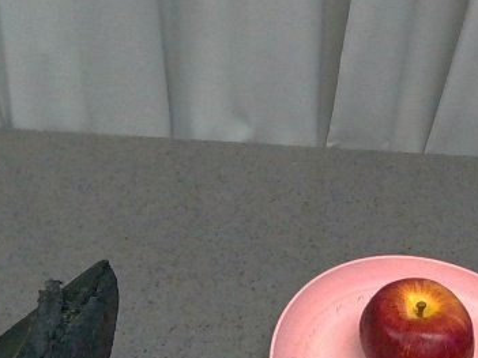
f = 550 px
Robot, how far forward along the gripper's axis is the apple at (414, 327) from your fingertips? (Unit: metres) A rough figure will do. 0.18 m more.
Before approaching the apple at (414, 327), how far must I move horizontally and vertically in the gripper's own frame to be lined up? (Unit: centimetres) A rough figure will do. Move the gripper 7 cm right and 20 cm down.
